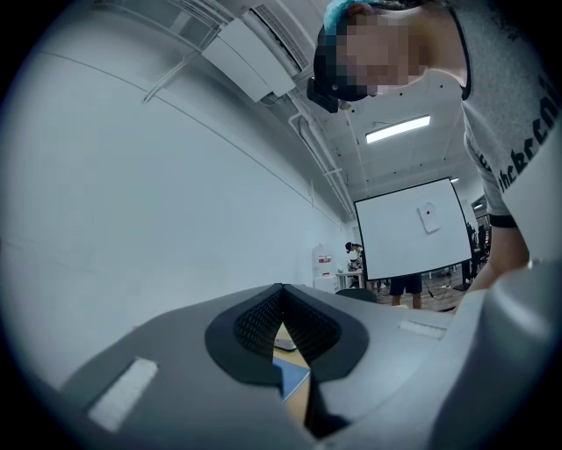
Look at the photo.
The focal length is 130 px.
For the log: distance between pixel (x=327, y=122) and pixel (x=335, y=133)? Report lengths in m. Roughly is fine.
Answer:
Around 0.3 m
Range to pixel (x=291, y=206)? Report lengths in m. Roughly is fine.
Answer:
Around 1.7 m
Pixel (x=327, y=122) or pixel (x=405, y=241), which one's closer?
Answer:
Pixel (x=405, y=241)
